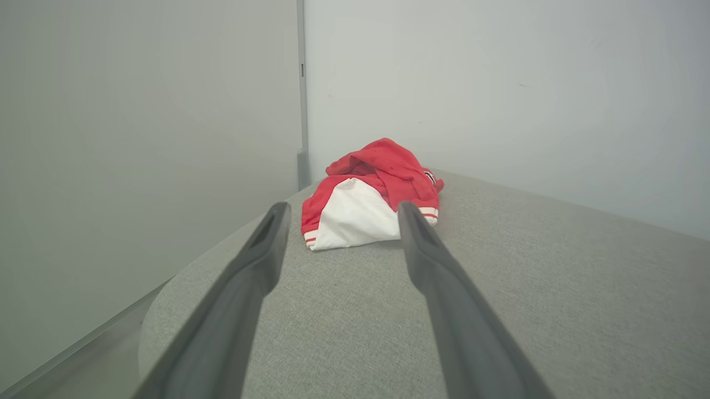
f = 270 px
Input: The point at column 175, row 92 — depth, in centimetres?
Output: 55.9 cm
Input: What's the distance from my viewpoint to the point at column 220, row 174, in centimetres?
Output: 71.6 cm
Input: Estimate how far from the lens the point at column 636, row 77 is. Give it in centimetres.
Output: 47.3 cm
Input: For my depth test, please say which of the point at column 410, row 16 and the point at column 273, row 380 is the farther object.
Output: the point at column 410, row 16
